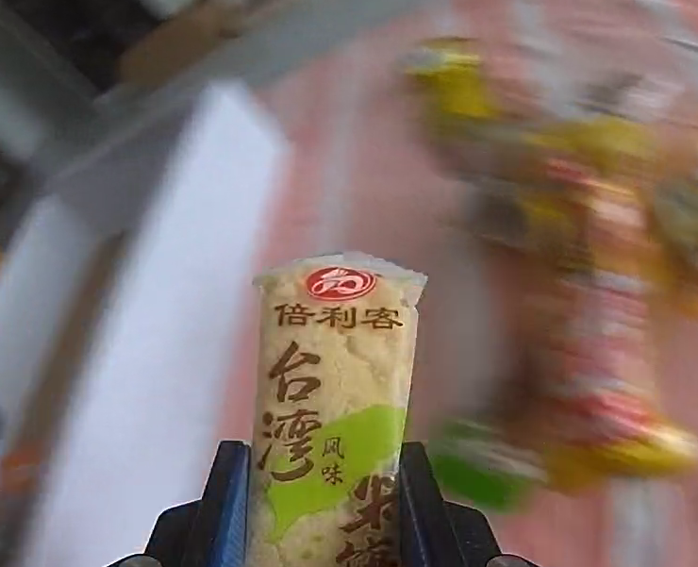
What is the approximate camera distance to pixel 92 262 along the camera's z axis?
0.64 metres

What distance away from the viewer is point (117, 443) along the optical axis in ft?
1.13

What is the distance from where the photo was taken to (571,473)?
0.22m

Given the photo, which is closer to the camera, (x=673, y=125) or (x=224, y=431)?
(x=673, y=125)

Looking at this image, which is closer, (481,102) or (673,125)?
(673,125)

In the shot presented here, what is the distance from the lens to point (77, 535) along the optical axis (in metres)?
0.30

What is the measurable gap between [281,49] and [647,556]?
2.31 meters

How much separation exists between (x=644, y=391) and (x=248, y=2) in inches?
116.45

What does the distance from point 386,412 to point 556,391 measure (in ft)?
0.46

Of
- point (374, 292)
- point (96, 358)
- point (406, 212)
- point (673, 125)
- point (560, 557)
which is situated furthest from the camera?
point (406, 212)

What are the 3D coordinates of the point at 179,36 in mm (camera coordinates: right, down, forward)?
(-839, -1261, 2685)

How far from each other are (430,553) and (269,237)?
1.302ft

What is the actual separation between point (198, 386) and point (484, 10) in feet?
1.36

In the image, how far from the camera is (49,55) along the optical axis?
3.14 m

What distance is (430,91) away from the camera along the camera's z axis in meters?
0.44

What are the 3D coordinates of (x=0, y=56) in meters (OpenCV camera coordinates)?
(-2.515, -1.707, 3.493)

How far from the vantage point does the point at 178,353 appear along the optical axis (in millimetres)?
402

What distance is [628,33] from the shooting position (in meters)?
0.37

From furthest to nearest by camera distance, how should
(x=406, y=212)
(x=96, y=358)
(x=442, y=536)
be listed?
(x=406, y=212) > (x=96, y=358) > (x=442, y=536)

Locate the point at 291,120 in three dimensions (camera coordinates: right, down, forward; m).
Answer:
(-0.056, -0.163, 0.566)

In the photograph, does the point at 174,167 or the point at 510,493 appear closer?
the point at 510,493

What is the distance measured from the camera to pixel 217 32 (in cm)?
268.0

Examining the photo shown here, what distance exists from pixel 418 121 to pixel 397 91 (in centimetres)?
6.0
